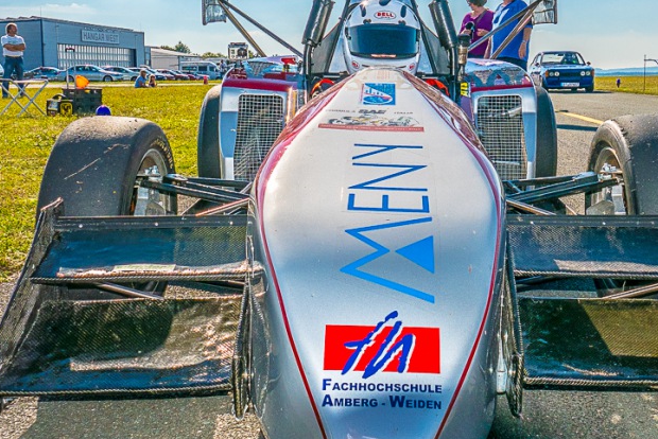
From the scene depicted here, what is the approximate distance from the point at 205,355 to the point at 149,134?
153cm

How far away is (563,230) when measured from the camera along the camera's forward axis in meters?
2.52

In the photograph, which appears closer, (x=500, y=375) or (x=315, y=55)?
(x=500, y=375)

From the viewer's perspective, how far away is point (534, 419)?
8.22 ft

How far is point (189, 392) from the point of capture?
210 centimetres

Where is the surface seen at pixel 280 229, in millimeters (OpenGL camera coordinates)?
(-118, -24, -2128)

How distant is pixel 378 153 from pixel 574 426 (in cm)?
98

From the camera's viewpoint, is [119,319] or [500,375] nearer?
[500,375]

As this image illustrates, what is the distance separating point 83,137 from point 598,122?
31.8 feet

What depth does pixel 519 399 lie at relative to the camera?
2056 mm

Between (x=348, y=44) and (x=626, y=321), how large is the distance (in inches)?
101

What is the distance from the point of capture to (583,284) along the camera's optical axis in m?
3.56

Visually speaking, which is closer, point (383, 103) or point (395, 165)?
point (395, 165)

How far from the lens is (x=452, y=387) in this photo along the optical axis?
1.84 meters

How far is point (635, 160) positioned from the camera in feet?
10.0

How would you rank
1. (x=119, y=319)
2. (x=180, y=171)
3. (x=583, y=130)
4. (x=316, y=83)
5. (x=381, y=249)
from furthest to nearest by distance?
1. (x=583, y=130)
2. (x=180, y=171)
3. (x=316, y=83)
4. (x=119, y=319)
5. (x=381, y=249)

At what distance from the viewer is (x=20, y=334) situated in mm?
2378

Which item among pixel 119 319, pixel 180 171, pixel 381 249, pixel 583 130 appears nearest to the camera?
pixel 381 249

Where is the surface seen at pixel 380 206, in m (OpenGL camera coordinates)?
(0.13, 0.03, -2.13)

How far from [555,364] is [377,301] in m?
0.56

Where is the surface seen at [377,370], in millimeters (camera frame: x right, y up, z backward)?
(105, -323, -1825)

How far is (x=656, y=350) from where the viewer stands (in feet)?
7.26

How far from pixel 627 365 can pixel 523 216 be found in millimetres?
592
